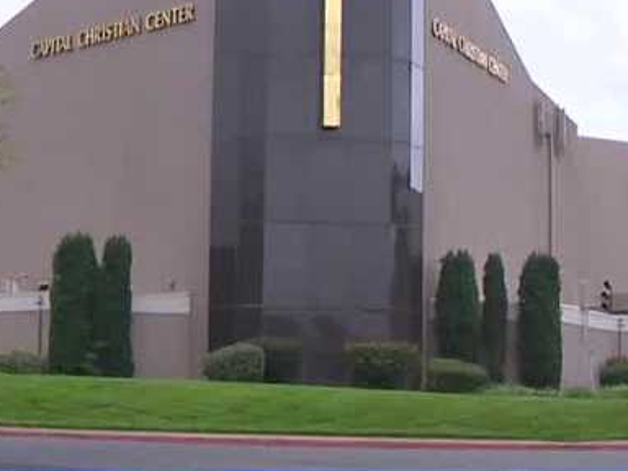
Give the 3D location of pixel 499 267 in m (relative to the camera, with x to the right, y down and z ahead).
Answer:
(5.48, 0.94, 54.59)

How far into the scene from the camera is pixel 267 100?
1945 inches

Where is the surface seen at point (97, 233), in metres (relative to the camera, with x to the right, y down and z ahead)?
(-6.39, -0.08, 54.90)

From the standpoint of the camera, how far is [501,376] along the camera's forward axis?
2124 inches

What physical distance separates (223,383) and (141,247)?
38.9 ft

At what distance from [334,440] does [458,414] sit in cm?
462

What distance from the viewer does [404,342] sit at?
49.2 meters

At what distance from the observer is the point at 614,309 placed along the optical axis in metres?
71.8

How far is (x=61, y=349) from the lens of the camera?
50.1 meters

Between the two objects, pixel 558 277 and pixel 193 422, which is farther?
pixel 558 277

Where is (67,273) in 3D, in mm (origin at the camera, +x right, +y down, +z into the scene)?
(-6687, 1037, 50630)

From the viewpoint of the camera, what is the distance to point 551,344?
55686mm

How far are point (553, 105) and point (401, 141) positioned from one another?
1794 centimetres

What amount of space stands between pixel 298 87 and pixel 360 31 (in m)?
2.29

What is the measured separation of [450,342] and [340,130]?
688 cm

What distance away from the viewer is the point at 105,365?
50123 mm

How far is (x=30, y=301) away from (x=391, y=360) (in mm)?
13108

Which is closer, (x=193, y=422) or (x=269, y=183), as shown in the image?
(x=193, y=422)

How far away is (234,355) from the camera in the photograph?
4697 cm

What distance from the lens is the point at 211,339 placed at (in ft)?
163
